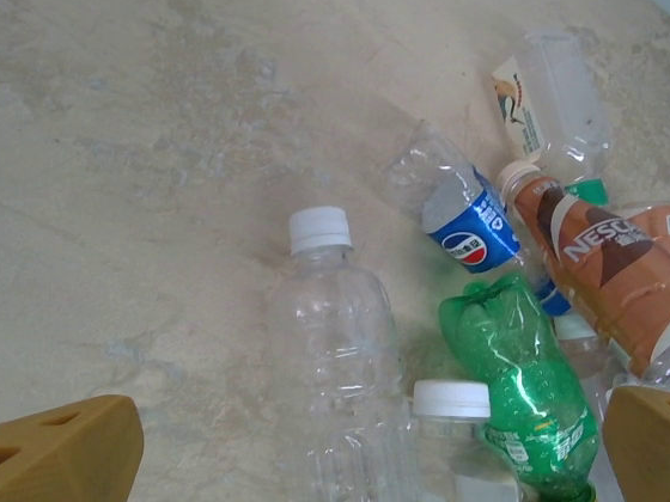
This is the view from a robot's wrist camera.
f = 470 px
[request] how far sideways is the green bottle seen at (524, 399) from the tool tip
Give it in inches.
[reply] The sideways correction needed to align the end effector with the green bottle seen at (524, 399) is 3.3 inches right.
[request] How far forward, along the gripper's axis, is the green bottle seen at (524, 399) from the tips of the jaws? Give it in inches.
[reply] Along where the gripper points, the separation between its tips and the green bottle seen at (524, 399) is 4.6 inches.
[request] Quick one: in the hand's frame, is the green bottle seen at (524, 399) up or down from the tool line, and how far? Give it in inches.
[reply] The gripper's vertical error to the green bottle seen at (524, 399), expressed in its own frame, is 4.4 inches down.
